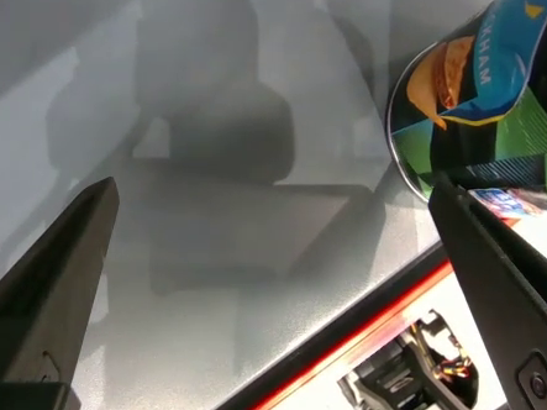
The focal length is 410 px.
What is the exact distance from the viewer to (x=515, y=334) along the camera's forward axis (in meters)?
0.091

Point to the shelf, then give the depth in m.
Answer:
(221, 130), 0.154 m

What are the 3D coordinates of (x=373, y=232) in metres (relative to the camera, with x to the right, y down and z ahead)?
(0.038, 0.011, 0.159)

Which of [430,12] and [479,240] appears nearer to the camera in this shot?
[479,240]

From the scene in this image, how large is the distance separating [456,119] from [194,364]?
0.121 meters

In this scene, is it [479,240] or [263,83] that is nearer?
[479,240]

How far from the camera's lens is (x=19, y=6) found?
146 mm

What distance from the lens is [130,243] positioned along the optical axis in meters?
0.145

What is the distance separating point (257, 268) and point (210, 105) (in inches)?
2.53

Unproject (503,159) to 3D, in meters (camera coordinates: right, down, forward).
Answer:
(0.064, -0.013, 0.119)

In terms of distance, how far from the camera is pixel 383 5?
164 millimetres

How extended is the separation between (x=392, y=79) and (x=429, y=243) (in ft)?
0.216

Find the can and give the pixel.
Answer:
(520, 94)

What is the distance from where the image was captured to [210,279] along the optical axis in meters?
0.148

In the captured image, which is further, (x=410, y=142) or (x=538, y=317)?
(x=410, y=142)

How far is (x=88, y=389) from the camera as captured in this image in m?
0.139

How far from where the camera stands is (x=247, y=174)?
0.503 feet

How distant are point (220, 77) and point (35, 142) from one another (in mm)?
73

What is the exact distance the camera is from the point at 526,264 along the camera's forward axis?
100 mm
